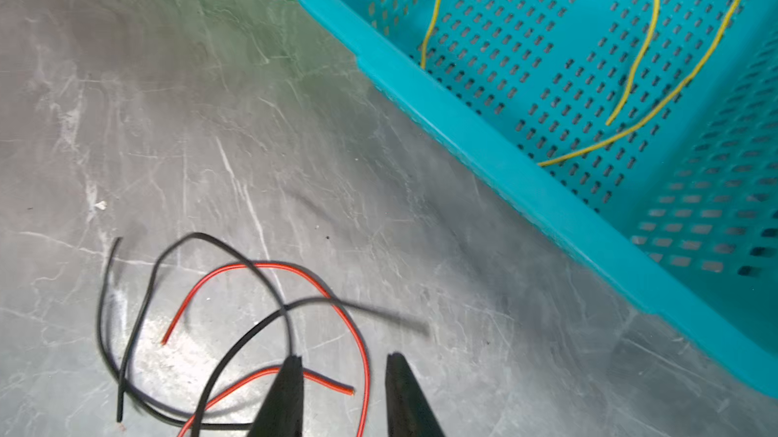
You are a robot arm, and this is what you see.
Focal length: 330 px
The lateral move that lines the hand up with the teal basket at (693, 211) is 19.2 cm to the right.
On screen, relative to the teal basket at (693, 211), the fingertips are lower.
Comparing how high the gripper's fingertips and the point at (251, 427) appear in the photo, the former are higher.
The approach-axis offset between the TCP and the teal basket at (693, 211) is 9.9 cm.
